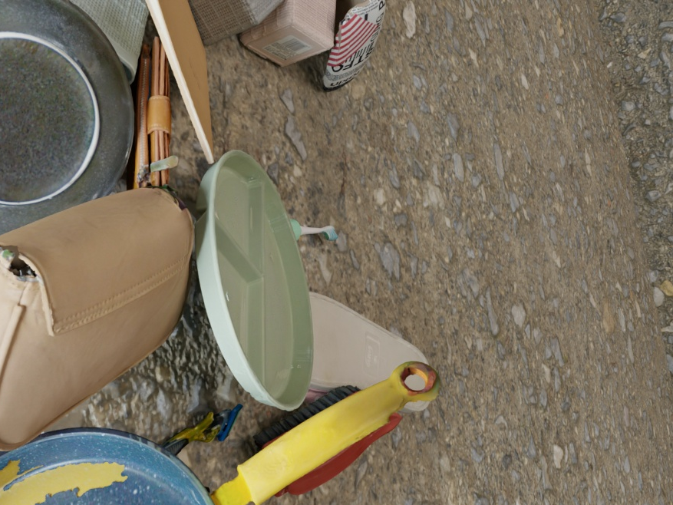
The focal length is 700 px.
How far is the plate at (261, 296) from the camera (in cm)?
61.8
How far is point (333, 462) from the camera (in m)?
0.656
